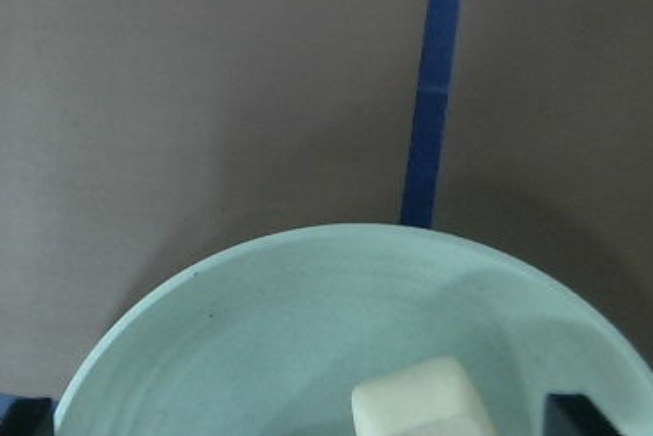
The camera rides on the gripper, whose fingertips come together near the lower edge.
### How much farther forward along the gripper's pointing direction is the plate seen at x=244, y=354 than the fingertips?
9.6 cm

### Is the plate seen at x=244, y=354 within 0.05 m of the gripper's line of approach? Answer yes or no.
yes

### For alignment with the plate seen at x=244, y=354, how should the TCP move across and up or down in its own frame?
left by 0.8 cm and down by 2.6 cm

